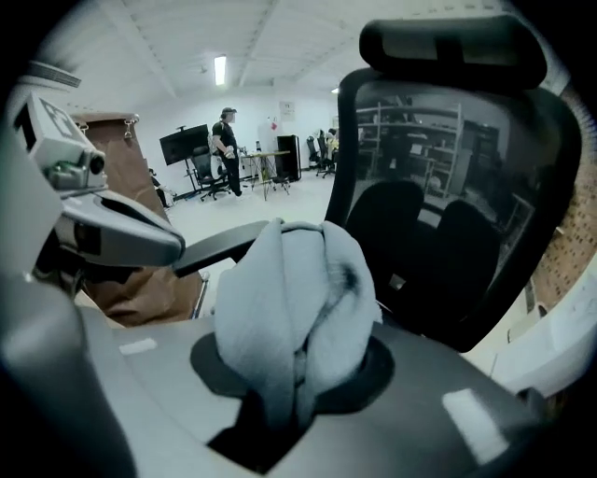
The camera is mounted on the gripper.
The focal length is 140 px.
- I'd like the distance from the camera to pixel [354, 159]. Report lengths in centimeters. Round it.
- Close to 28 centimeters.
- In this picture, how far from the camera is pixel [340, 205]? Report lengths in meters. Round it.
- Depth: 0.32 meters.
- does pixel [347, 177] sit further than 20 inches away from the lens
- no
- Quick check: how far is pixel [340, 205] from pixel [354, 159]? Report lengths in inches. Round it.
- I get 4 inches.
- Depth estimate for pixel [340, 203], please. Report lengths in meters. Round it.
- It's roughly 0.31 meters from the lens.
